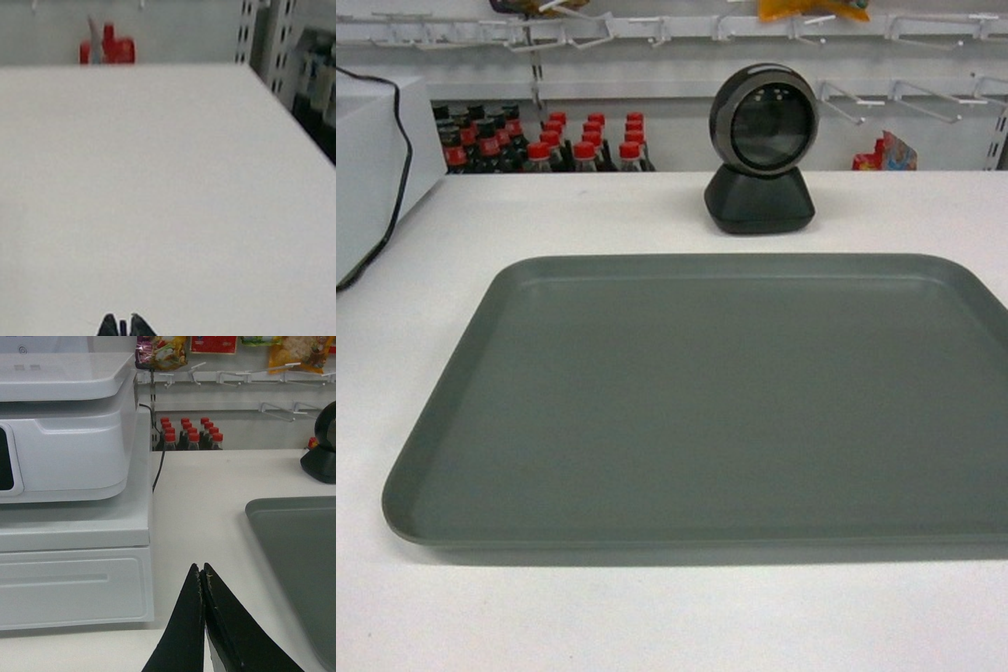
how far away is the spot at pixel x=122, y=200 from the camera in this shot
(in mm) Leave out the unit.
441

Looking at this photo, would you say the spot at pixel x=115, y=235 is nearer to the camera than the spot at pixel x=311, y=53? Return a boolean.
True

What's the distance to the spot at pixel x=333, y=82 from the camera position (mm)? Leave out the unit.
1084

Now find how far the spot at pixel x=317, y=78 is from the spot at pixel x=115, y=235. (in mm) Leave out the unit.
812

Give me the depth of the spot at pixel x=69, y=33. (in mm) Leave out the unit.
1130

